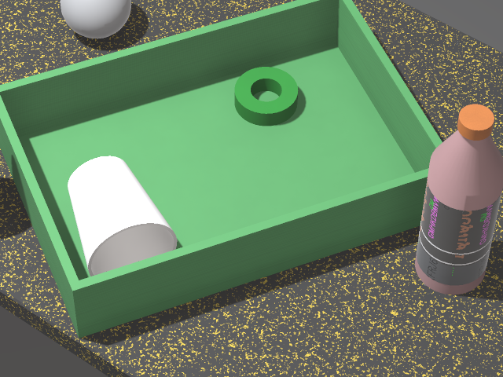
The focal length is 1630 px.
Is the camera more than 60 centimeters away from the bottle at (460, 206)? yes
Taking depth into account, what's the distance between the bottle at (460, 206) and the cup at (114, 211)? Roughly is fine. 31 centimeters
What's the distance to the cup at (114, 211) from the camera position? Roughly is fine. 147 centimeters
Which is at less depth: pixel (58, 349) or pixel (66, 281)? pixel (66, 281)
distance camera pixel (277, 252)
Roughly is fine. 151 centimeters
Check whether the distance from the camera to pixel (83, 329) is below 220 centimeters. yes
What is the distance between the camera and pixel (177, 16)? Roughly is fine. 175 centimeters
